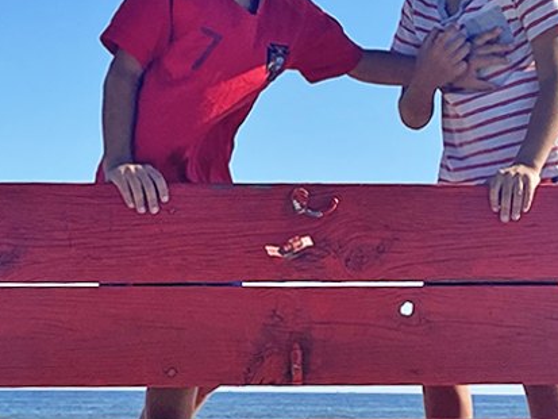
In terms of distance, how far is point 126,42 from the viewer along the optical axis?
384cm

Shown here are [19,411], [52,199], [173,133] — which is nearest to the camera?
[52,199]

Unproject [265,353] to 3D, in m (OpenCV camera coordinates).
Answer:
(-0.03, 0.29, 2.90)

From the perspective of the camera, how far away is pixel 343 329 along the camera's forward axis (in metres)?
2.91

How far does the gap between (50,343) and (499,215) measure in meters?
0.96

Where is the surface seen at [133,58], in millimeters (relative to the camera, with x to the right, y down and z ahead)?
(-394, -409, 3855)

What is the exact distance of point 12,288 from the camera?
114 inches

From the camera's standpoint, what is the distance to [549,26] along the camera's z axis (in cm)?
384

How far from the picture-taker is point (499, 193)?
114 inches

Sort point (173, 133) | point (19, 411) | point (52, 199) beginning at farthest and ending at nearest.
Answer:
point (19, 411) > point (173, 133) > point (52, 199)

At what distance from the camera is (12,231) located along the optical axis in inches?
113

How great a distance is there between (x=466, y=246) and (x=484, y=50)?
4.12 ft

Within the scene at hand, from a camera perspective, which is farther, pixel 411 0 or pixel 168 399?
pixel 411 0

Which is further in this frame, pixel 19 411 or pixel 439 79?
pixel 19 411

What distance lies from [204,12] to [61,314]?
4.19 ft

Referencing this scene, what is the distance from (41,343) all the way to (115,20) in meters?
1.24

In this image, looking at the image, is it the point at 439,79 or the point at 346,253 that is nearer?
the point at 346,253

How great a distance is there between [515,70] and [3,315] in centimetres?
180

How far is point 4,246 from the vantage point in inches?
113

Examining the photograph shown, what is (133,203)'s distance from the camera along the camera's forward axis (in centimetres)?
290

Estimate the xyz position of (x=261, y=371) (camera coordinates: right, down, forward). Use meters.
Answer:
(-0.04, 0.33, 2.90)

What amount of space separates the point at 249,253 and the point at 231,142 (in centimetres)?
129

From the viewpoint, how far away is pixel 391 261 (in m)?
2.91
